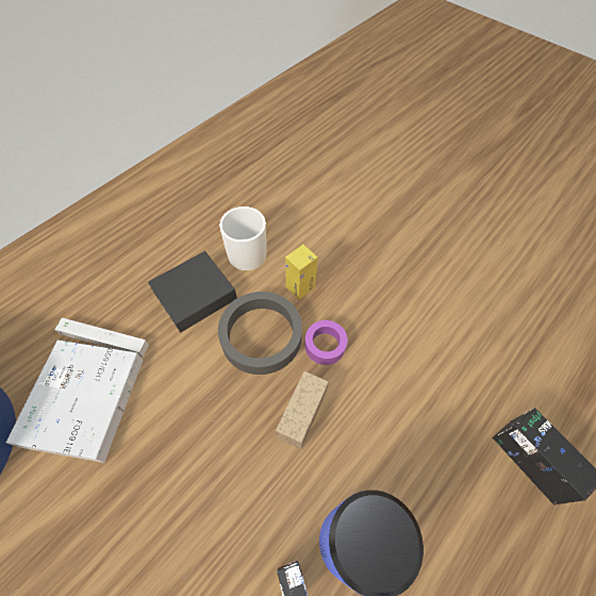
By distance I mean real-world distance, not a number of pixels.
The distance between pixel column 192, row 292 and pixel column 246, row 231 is 11.5 centimetres.
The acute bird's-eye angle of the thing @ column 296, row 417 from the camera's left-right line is 65°.
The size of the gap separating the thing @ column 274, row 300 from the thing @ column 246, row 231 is 4.8 centimetres.
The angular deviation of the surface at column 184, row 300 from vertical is 90°.
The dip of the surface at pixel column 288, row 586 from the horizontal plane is 0°.
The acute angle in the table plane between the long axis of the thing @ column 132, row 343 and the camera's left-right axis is 15°.
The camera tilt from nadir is 31°.
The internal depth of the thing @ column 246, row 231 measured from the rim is 5.8 centimetres.
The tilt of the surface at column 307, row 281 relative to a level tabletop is 90°.
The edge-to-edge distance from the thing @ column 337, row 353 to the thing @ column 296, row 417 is 2.7 centimetres.
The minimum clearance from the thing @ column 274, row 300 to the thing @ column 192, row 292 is 1.2 centimetres.
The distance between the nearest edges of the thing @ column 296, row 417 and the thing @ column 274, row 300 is 2.7 centimetres.
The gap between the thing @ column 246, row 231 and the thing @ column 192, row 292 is 2.1 centimetres.
